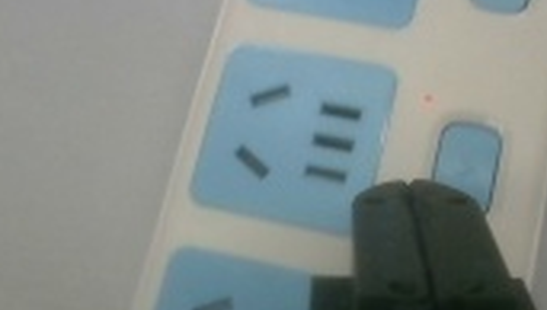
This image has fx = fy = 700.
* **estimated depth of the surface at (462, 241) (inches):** 3.4
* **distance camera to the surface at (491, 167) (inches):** 5.0
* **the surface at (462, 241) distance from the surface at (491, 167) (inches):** 1.8
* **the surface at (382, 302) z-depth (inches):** 3.0
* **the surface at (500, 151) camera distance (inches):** 5.0
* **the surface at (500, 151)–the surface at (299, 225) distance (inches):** 1.6
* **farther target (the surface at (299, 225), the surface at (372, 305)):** surface at (299, 225)
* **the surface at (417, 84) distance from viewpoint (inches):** 5.3
